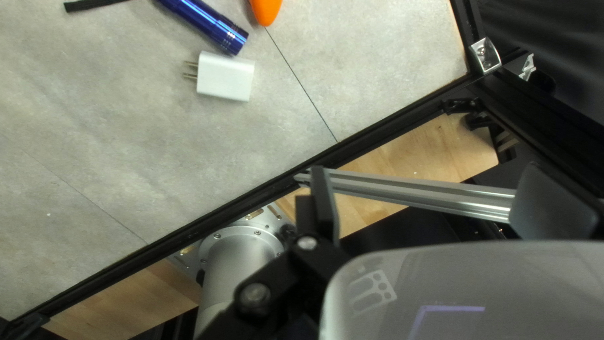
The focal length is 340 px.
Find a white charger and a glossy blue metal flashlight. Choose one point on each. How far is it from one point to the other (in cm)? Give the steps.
White charger: pixel (223, 77), depth ≈ 32.5 cm
Glossy blue metal flashlight: pixel (202, 19), depth ≈ 30.1 cm
Offset in the image plane ≈ 4.7 cm
Depth offset = 32.5 - 30.1 = 2.4 cm
Total distance = √(offset in the image plane² + depth offset²) = √(4.7² + 2.4²) = 5.3 cm
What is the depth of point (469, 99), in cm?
34.3
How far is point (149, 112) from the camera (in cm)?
36.7
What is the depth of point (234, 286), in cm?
39.8
